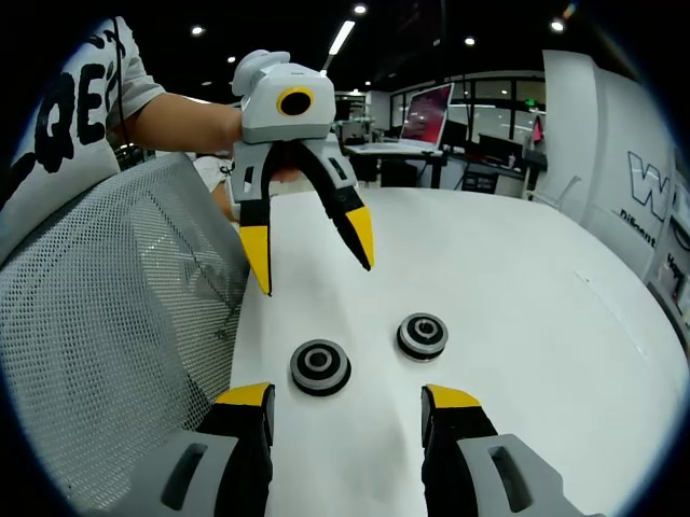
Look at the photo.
| the spot at (488, 192) camera depth | 1.683 metres |
| d_depth(the spot at (298, 241), the spot at (447, 379)) | 0.178 metres |
| the spot at (459, 450) distance from viewpoint | 0.046 metres |
| distance from the spot at (298, 241) to the spot at (488, 192) | 2.033 metres |
| the spot at (411, 264) distance to camera | 0.287 metres |
| estimated depth of the spot at (267, 226) | 0.151 metres |
| the spot at (405, 442) depth value | 0.118 metres |
